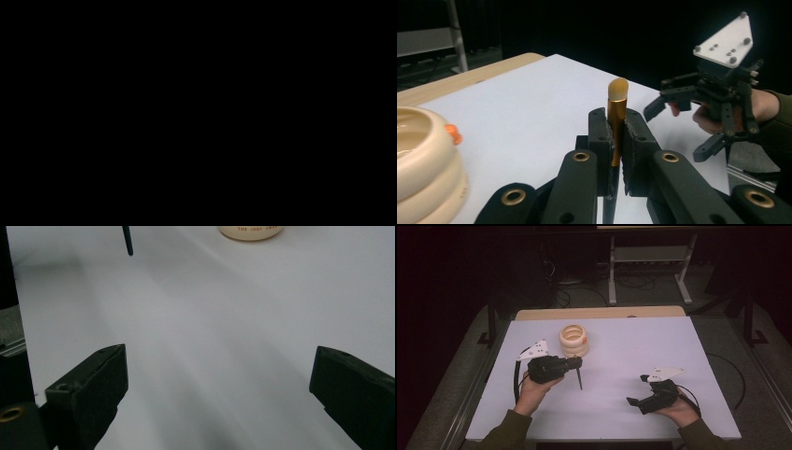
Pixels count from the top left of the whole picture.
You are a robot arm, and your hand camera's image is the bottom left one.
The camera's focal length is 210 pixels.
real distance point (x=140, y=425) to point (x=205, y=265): 204 mm
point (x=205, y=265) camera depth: 267 mm
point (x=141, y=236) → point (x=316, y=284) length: 268 mm
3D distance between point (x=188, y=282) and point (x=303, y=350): 149 mm
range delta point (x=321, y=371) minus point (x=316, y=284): -146 mm
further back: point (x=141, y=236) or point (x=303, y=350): Point (x=141, y=236)
